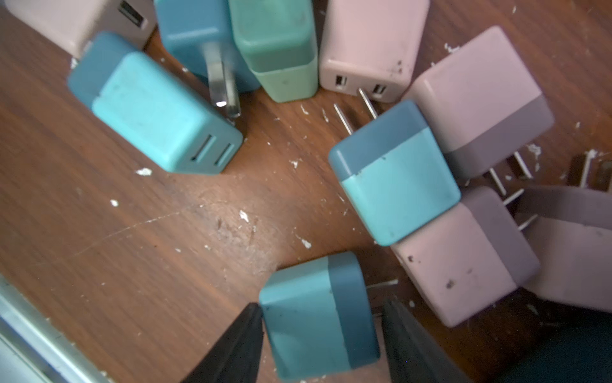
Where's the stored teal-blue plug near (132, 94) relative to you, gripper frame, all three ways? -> 0.070 m to the left, then 0.083 m up, then 0.024 m forward
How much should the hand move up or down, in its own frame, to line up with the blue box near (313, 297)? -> 0.011 m up
